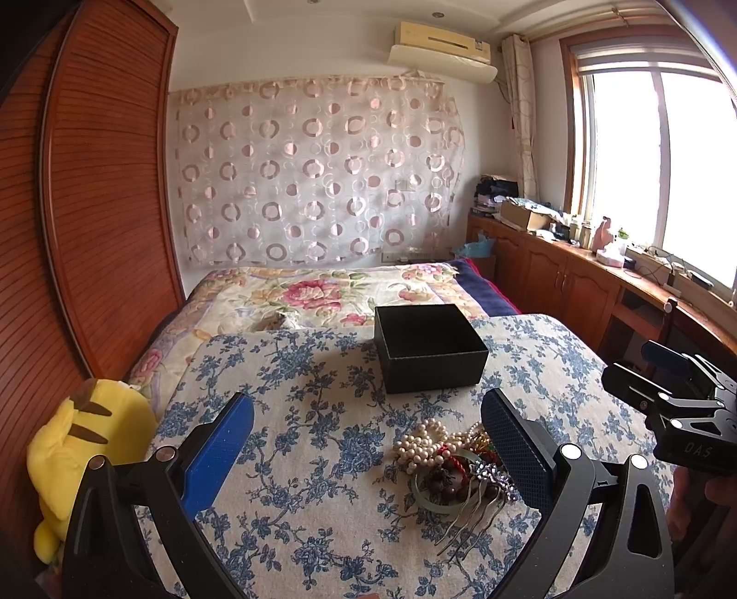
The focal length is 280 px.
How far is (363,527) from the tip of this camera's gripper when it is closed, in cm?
15.8

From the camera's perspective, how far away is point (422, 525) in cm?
19.0

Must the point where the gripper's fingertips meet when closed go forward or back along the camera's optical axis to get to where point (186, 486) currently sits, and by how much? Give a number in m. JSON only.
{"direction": "back", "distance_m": 0.076}

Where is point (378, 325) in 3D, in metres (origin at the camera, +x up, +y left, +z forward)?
(-0.016, -0.014, 0.381)

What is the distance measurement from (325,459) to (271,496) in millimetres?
68

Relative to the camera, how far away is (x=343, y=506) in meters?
0.209

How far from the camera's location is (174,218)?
5.758 ft

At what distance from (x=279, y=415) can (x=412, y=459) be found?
0.515 ft

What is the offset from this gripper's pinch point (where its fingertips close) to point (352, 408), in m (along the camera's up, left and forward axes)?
(-0.075, 0.018, 0.187)

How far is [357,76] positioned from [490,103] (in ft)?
3.784

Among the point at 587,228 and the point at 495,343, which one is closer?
the point at 495,343

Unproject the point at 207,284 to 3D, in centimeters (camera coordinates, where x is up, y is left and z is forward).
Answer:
(14.1, 79.2, 123.0)

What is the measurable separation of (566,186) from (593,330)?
111.0cm

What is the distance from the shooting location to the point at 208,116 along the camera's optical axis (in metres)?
1.465

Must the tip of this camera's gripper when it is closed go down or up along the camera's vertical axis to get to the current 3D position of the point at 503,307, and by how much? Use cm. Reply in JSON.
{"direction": "up", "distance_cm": 6.4}

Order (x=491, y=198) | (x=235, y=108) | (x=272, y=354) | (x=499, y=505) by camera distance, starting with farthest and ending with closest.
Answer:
(x=491, y=198) > (x=235, y=108) > (x=272, y=354) > (x=499, y=505)

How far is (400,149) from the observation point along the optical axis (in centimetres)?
187.8

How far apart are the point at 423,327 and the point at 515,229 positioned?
5.446 feet

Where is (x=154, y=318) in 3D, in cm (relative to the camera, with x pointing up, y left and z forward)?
(-2.0, 86.4, 90.6)

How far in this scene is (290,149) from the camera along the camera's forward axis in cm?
174.7

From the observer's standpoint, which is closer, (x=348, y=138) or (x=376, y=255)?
(x=348, y=138)

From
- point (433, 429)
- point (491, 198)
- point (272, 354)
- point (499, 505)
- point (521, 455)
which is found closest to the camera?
point (521, 455)

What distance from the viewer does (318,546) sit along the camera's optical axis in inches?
6.75

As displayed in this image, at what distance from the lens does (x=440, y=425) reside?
28.7 cm

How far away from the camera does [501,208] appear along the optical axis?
1809 mm

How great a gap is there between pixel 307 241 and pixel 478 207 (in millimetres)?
1435
